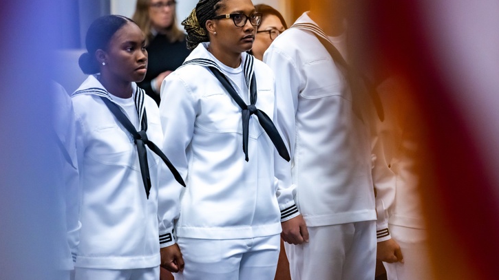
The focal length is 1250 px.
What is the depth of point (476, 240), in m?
2.232
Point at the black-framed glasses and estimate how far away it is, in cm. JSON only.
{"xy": [241, 18], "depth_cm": 362.1}
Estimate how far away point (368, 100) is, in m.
2.143
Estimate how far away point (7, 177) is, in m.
2.167
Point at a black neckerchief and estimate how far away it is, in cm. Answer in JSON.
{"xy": [136, 133], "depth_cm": 416.6}
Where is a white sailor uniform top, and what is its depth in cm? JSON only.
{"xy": [219, 157], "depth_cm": 438.2}
